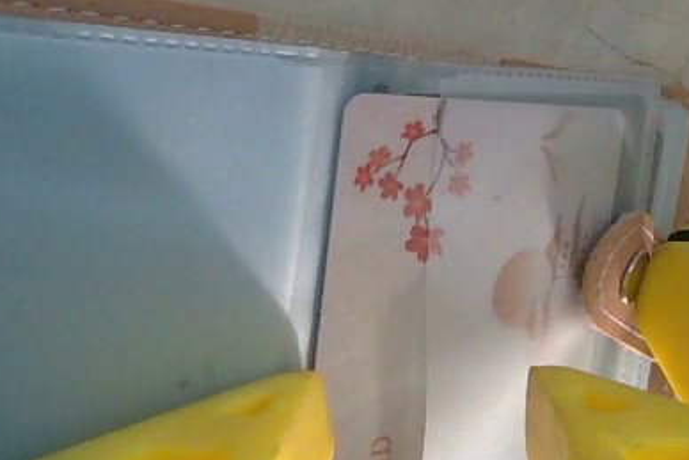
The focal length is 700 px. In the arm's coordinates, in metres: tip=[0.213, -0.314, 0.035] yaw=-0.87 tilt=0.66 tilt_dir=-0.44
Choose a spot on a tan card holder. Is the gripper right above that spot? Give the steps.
Tan card holder: pixel (71, 210)
Where the gripper would land: (395, 383)
Offset right in the image ≈ -0.038 m
Offset up in the image ≈ 0.032 m
Image right, in the arm's axes = (cos(yaw), sin(yaw)) = (cos(-0.87), sin(-0.87)) = (0.645, -0.764)
Image up, in the arm's axes = (-sin(yaw), cos(yaw)) = (0.764, 0.645)
Move = offset right * image right + offset up * image up = -0.038 * (0.645, -0.764) + 0.032 * (0.764, 0.645) = (0.000, 0.050) m
Target = tip + move = (0.213, -0.314) + (0.000, 0.050) = (0.213, -0.264) m
Distance to move = sqrt(0.000^2 + 0.050^2) = 0.050 m
Lined up (within 0.02 m)? 0.050 >= 0.02, so no
